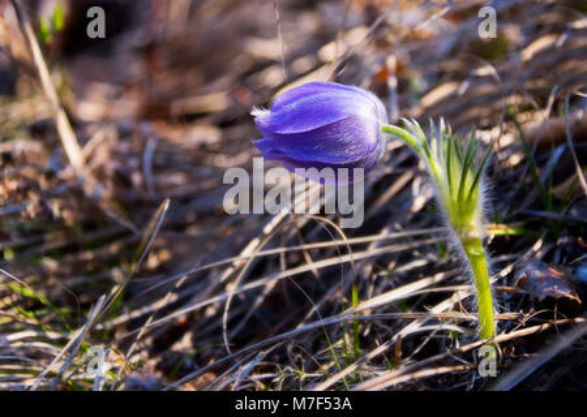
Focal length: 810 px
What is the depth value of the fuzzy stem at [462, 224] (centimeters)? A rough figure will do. about 25 centimeters
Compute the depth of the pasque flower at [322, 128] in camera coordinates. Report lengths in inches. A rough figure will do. about 10 inches
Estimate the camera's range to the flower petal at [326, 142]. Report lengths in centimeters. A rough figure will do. about 26 centimeters
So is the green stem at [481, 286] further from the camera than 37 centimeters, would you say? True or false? false
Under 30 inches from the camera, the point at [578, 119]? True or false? true
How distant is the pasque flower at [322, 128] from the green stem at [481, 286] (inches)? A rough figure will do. about 3 inches
